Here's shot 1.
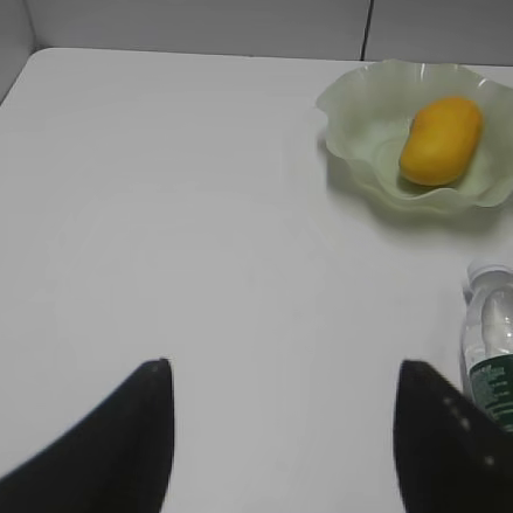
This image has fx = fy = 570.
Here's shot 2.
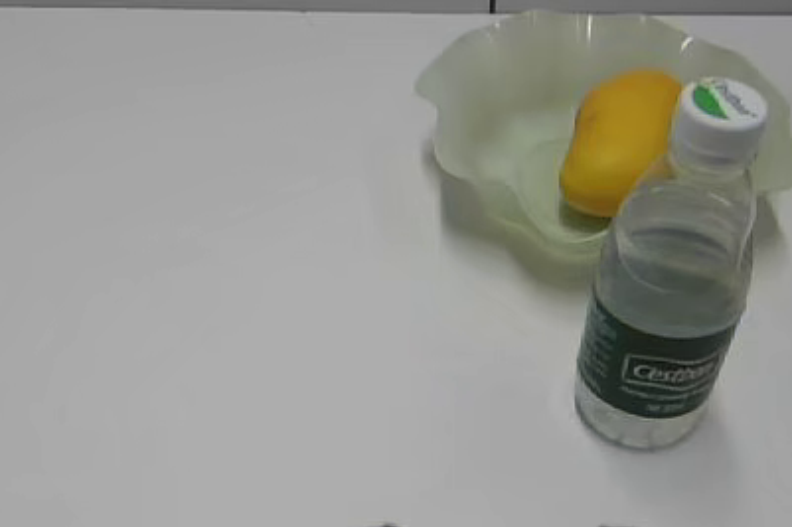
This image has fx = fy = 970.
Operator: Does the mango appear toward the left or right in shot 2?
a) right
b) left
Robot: a) right
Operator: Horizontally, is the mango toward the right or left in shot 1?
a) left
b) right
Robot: b) right
